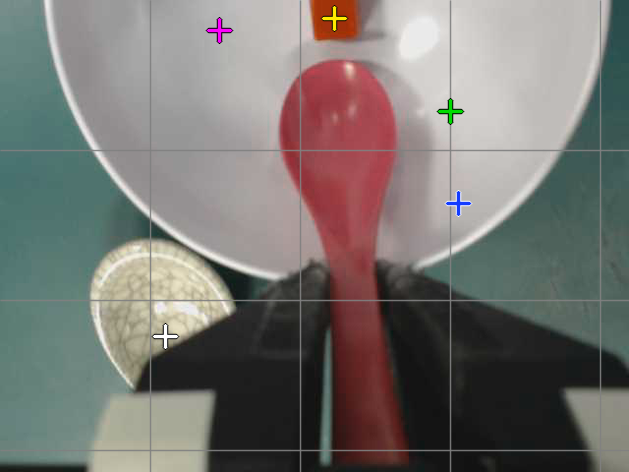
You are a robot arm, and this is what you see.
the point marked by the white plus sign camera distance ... 29.0cm
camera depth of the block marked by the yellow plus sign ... 21.1cm
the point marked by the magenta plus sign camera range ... 22.4cm
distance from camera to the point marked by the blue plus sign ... 19.8cm
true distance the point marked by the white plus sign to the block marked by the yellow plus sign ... 15.9cm
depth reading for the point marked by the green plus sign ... 21.5cm
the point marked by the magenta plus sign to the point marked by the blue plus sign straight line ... 10.3cm
